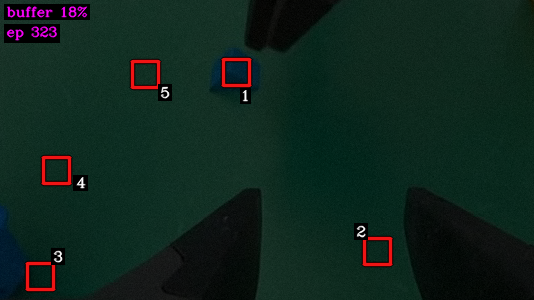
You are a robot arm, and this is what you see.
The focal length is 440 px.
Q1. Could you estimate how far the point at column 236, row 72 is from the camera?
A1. 348 millimeters.

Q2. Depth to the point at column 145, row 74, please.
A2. 380 millimeters.

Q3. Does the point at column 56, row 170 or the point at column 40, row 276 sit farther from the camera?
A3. The point at column 56, row 170.

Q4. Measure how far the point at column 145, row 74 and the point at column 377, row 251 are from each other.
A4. 240 millimeters.

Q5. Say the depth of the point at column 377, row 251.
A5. 265 millimeters.

